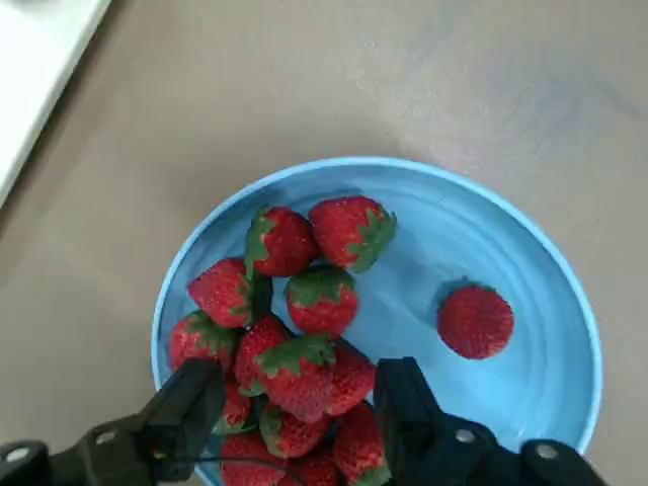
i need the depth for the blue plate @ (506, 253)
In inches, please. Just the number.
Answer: 6.6
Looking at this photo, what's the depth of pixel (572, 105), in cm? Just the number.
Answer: 16.2
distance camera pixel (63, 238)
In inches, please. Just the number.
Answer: 8.2
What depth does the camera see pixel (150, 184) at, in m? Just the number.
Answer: 0.195
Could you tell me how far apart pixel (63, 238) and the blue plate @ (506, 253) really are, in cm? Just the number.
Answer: 22.3
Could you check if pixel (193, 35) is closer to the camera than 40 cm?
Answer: Yes.
